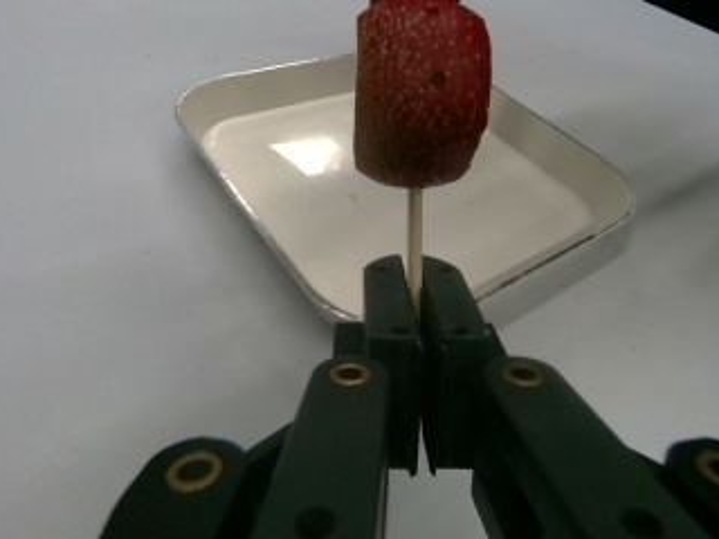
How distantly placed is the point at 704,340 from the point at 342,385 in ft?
0.538

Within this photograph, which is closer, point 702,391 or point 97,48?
point 702,391

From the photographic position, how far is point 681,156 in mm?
265

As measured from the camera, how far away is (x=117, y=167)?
0.192 m

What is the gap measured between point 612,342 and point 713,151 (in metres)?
0.179

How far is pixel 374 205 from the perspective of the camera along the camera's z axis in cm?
19.4

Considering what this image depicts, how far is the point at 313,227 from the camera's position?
18.1cm

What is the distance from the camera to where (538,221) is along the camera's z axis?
0.666 ft

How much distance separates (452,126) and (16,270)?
14.5 cm

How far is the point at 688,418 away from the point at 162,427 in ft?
0.508

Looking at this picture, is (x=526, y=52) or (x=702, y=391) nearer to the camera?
(x=702, y=391)

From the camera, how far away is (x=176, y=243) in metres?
0.169

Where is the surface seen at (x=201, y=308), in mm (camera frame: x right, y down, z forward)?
(-50, 12, 153)

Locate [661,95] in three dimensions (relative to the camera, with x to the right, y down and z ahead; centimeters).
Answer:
(19.6, -11.3, 31.6)

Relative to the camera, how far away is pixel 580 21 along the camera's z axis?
0.396 metres

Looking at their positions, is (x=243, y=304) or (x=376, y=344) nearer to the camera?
(x=376, y=344)

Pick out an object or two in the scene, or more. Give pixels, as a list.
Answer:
- thin wooden skewer [414,230]

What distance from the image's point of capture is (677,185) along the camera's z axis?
24.2cm
